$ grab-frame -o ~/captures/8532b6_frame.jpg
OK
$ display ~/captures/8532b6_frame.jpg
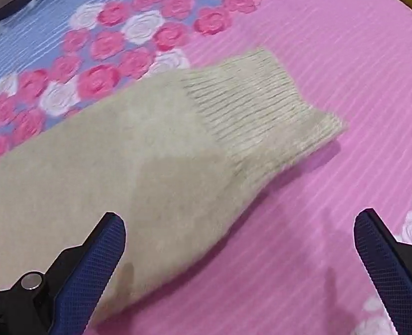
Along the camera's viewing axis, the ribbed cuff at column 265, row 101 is 0.177 m out.
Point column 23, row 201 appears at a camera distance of 0.172 m.
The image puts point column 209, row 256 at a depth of 0.158 m.
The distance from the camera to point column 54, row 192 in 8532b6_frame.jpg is 0.171 m.
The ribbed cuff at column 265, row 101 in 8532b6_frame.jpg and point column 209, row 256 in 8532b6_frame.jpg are 0.094 m apart.
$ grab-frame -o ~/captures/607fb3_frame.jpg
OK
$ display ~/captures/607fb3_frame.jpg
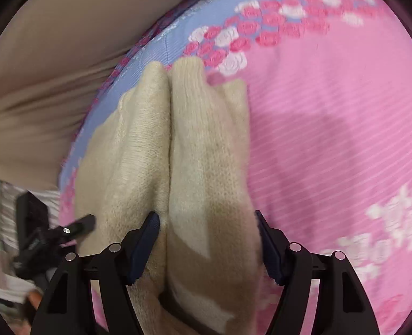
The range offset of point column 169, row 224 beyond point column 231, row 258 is 0.028 m.
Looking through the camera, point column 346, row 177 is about 0.078 m away.
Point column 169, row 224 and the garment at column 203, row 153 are 0.054 m apart.
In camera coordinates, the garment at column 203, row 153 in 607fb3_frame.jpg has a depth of 0.097 m.
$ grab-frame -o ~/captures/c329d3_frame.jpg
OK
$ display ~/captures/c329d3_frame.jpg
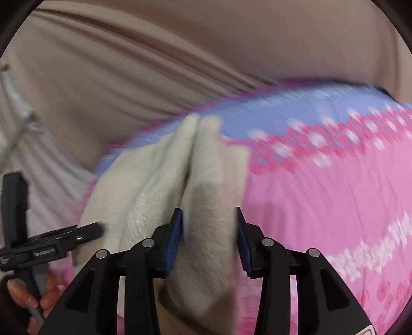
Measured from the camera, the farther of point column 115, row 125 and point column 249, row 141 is point column 115, row 125.
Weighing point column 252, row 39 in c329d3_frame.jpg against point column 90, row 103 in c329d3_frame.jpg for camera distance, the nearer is point column 252, row 39 in c329d3_frame.jpg.
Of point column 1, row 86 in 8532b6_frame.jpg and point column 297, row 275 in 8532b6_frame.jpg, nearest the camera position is point column 297, row 275 in 8532b6_frame.jpg.
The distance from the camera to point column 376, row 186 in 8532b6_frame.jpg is 0.155 m.
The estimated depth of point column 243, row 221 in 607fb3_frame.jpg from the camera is 0.085 m.
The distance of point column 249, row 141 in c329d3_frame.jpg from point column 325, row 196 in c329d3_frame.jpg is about 0.206 m.
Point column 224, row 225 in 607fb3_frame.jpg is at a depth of 0.085 m.
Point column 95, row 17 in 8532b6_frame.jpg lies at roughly 0.254 m from the camera.
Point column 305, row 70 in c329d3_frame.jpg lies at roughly 0.360 m from the camera.
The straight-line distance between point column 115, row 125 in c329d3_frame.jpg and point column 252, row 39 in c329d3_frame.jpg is 0.590 m.
